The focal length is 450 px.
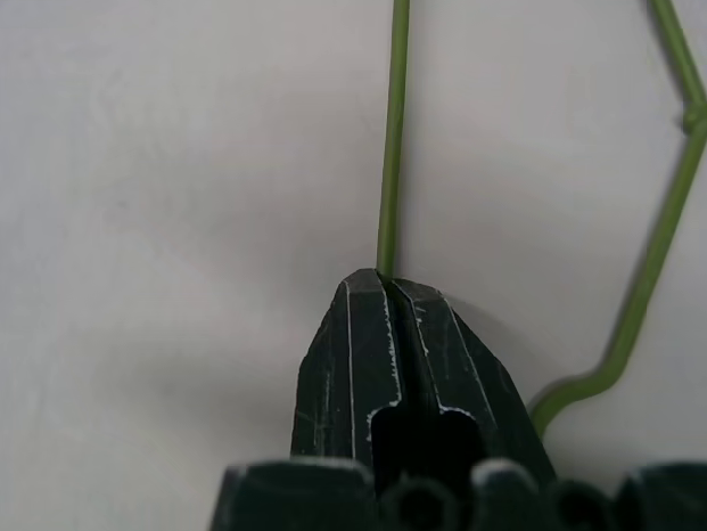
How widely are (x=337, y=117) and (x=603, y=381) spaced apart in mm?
83

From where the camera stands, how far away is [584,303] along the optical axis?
97mm

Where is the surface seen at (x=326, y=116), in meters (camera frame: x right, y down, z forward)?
(-0.006, -0.036, 0.108)

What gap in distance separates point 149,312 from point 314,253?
1.59 inches

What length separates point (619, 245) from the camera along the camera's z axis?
0.326 ft

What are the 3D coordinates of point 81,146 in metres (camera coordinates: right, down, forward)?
(-0.067, -0.030, 0.111)

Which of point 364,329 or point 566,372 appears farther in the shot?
point 566,372

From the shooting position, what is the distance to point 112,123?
0.112 meters

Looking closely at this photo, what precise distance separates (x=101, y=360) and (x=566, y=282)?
0.344ft

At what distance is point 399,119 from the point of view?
0.347 feet

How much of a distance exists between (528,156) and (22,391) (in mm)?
126

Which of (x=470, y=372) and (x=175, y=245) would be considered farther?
(x=175, y=245)

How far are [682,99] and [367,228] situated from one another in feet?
0.267

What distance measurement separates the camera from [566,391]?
93mm

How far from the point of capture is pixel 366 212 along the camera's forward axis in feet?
0.343

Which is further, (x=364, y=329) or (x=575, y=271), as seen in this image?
(x=575, y=271)

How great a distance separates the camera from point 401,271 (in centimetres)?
10.2

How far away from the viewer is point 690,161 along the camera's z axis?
0.103 meters

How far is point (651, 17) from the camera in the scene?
0.110m

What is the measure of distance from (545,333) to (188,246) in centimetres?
8.3

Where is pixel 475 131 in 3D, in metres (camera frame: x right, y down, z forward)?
(0.028, -0.031, 0.105)
